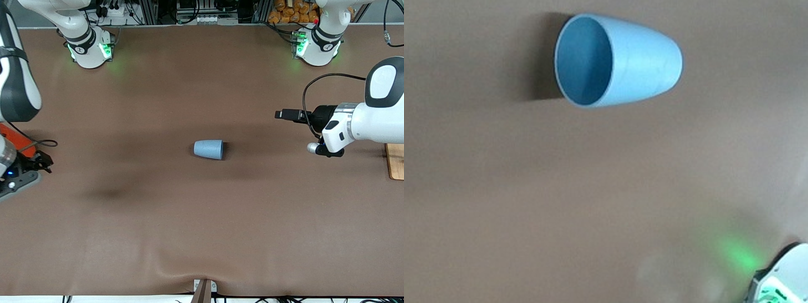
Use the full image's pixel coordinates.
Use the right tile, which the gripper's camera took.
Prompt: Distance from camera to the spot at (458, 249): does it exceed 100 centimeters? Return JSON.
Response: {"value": false}

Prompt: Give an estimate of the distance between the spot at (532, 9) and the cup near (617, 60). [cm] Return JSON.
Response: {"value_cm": 9}

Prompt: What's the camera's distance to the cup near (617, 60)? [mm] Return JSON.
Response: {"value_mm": 401}

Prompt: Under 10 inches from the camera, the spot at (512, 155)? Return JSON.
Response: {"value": false}

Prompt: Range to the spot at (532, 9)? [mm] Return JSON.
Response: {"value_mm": 422}

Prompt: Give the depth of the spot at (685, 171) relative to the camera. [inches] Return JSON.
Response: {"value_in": 26}

